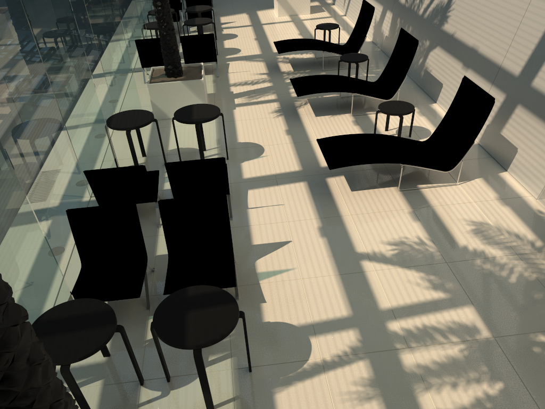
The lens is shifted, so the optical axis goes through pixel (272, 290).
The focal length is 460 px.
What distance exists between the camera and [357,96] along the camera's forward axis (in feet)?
29.6

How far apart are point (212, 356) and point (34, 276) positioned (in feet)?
5.53

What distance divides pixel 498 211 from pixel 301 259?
2667 mm

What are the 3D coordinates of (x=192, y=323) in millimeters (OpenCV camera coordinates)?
(-620, 252, 3590)

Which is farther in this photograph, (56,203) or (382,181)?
(382,181)

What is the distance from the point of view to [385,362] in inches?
165

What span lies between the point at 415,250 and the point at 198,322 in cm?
294

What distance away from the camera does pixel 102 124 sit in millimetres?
5972

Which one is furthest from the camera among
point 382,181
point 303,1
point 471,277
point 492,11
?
point 303,1

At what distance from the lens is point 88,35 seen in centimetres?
746

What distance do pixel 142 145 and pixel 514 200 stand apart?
5.51 meters

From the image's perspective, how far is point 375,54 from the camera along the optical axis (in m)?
11.0

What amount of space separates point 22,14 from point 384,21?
8840 millimetres

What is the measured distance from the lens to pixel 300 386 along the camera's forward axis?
159 inches

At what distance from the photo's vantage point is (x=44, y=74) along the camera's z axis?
5440mm

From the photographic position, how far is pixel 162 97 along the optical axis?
27.4 ft

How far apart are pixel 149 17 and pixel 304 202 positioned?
964 cm

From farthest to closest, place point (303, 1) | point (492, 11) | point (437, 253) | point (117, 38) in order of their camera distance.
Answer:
point (303, 1) > point (117, 38) > point (492, 11) > point (437, 253)

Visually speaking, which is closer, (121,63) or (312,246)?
(312,246)

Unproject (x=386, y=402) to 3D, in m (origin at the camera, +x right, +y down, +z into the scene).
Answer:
(0.95, 0.94, 3.88)

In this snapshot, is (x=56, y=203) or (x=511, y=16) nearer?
(x=56, y=203)

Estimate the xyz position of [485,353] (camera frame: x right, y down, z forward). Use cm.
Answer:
(193, 57, 421)

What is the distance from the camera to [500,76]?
22.5ft
